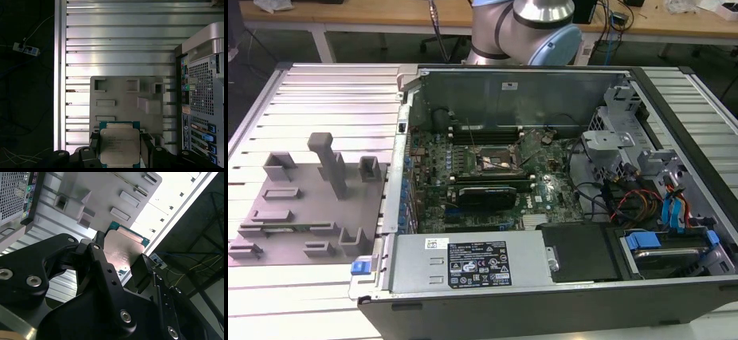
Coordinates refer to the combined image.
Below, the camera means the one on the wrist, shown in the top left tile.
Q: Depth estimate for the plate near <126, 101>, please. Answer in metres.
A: roughly 0.412 metres
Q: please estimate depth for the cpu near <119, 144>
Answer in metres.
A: roughly 0.143 metres
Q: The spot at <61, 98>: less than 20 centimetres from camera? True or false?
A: false
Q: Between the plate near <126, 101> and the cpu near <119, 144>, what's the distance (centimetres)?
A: roughly 27.1 centimetres
